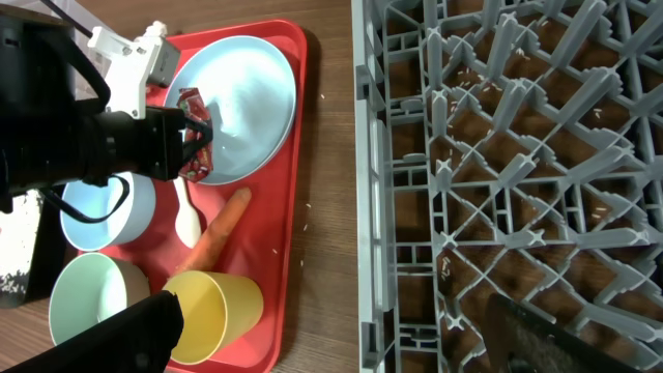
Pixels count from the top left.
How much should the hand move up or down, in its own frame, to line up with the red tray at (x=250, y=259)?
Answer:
down by 15.5 cm
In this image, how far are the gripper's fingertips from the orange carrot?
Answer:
30.0 cm
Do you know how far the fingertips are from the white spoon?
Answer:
33.9 cm
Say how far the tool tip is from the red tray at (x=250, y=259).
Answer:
28.9 cm
